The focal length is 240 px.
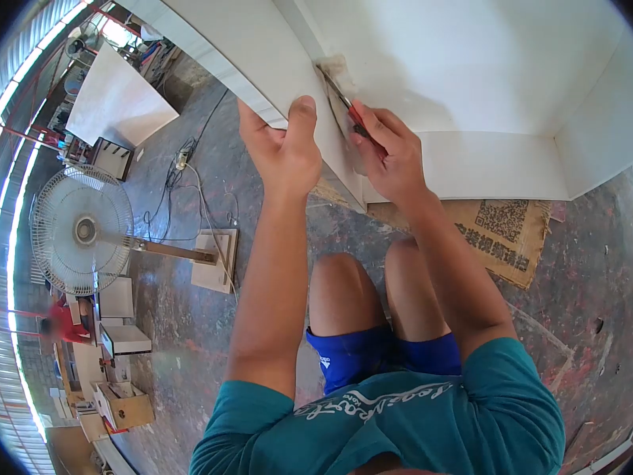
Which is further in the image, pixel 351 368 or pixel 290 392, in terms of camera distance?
pixel 351 368

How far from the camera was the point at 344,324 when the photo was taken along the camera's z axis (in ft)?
1.64

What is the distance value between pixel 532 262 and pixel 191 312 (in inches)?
60.43

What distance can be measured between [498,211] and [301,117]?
40.6cm

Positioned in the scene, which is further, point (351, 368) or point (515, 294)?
point (515, 294)

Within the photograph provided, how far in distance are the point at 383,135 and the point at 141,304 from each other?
2.19 metres

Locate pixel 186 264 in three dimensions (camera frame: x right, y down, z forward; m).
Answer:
(-0.800, 0.162, 1.346)

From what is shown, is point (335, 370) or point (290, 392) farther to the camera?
point (335, 370)

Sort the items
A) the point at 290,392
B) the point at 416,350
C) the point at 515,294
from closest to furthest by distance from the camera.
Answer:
1. the point at 290,392
2. the point at 416,350
3. the point at 515,294

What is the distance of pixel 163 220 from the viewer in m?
1.56

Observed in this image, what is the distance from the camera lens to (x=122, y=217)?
2.146 ft

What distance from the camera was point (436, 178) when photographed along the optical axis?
0.41 metres

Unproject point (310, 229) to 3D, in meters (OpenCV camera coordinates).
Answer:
(-0.023, -0.033, 0.996)

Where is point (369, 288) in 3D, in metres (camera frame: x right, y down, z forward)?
(0.113, 0.110, 0.512)

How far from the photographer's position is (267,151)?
19.8cm

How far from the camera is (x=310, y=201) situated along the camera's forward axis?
1036 millimetres

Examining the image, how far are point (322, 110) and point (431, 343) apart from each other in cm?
50.0

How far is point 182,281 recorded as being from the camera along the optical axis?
1.35 m

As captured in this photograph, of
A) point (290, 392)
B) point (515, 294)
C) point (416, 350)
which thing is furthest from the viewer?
point (515, 294)

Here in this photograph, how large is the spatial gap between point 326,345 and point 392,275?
0.22m

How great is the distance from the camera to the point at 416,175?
28.3 centimetres

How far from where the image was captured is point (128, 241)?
0.70 meters

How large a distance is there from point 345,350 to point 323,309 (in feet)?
0.35
